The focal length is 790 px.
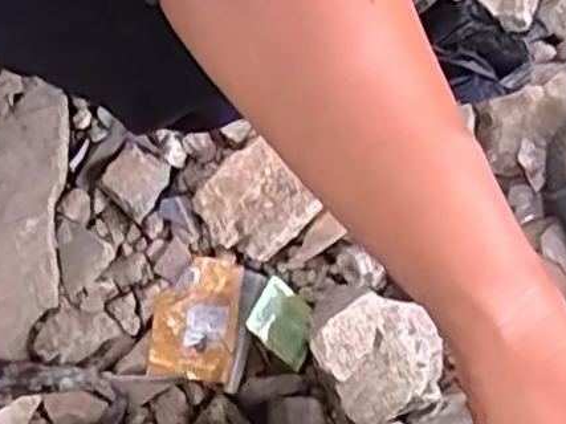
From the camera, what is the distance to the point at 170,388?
2.184ft

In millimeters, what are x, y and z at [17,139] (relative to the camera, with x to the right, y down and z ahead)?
(-229, -62, 671)

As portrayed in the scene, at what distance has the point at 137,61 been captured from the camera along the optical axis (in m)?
0.390

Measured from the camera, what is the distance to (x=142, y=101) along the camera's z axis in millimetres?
403

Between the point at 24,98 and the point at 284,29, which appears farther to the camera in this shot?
the point at 24,98

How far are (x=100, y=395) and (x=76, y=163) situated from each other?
20.1cm

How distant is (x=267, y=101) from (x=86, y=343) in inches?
16.81

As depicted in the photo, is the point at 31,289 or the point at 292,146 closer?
the point at 292,146

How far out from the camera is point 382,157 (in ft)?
0.911

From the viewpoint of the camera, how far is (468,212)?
10.67 inches

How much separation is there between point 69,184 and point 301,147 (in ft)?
1.407

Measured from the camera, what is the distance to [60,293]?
0.659 m

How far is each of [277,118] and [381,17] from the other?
5.2 centimetres

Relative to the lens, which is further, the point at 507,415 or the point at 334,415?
the point at 334,415

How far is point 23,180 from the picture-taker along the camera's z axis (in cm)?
66.4

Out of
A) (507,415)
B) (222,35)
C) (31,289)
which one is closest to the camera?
(507,415)

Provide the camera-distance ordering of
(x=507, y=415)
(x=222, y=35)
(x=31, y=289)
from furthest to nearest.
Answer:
1. (x=31, y=289)
2. (x=222, y=35)
3. (x=507, y=415)

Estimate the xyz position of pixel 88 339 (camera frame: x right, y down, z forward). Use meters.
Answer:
(-0.165, 0.108, 0.659)

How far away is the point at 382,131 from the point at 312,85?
3.0 cm

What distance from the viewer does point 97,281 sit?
0.668 m

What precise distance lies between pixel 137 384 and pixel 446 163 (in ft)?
1.489

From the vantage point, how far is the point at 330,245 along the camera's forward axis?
683 millimetres

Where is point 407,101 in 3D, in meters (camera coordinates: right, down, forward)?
(0.043, -0.038, 0.274)
